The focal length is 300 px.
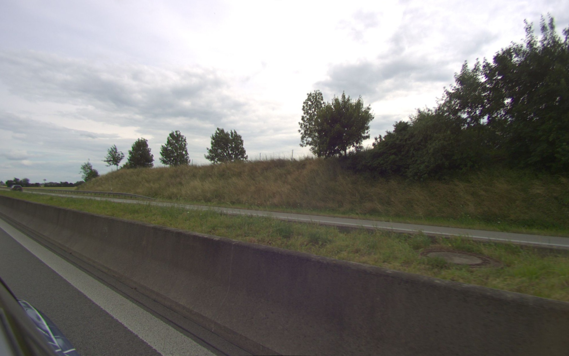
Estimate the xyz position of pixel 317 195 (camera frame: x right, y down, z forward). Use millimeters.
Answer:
(3069, 1426, 24016)

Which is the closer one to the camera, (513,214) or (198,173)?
(513,214)

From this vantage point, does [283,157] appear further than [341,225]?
Yes

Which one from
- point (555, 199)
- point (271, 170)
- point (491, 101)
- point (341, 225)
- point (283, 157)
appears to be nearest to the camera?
point (341, 225)

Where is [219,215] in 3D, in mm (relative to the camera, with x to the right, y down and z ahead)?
(-3247, 1999, 15737)

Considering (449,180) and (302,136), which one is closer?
(449,180)

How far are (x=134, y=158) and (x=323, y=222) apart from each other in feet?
205

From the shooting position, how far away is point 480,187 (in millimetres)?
17307

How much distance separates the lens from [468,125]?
62.7 ft

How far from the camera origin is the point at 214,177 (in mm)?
37151

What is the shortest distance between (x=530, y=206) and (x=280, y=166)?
2179 cm

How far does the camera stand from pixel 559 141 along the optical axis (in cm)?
1536

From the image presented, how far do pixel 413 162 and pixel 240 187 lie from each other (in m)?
16.4

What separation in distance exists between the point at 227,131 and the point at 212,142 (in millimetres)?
3090

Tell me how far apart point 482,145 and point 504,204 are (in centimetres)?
392

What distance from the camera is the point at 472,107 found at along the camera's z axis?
60.5 ft

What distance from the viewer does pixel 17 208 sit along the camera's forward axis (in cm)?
1201

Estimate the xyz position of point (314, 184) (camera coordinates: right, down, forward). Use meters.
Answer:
(3.03, 0.59, 25.70)

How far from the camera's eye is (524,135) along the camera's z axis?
55.4ft

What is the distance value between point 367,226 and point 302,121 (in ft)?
77.6

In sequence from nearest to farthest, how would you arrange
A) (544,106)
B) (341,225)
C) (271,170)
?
(341,225) → (544,106) → (271,170)

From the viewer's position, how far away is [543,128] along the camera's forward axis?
15.3m

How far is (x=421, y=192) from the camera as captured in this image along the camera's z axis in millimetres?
18976
